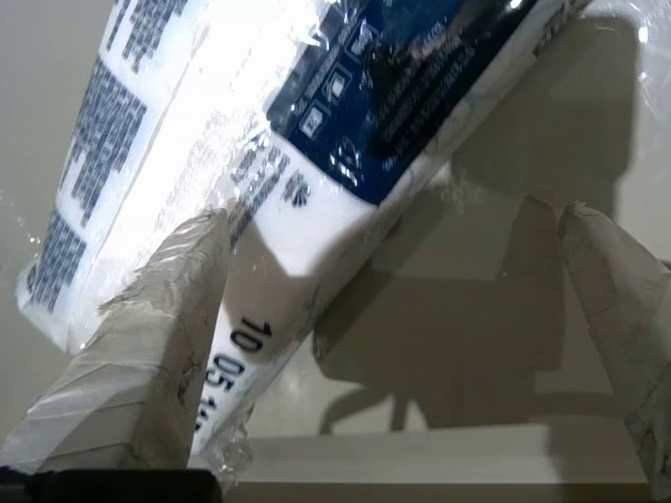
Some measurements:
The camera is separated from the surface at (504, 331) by 368 millimeters.
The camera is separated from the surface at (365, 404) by 434 millimeters.
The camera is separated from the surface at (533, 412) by 376 millimeters.
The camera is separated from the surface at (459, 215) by 359 millimeters.
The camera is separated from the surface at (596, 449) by 367 millimeters.
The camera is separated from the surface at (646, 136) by 304 millimeters.
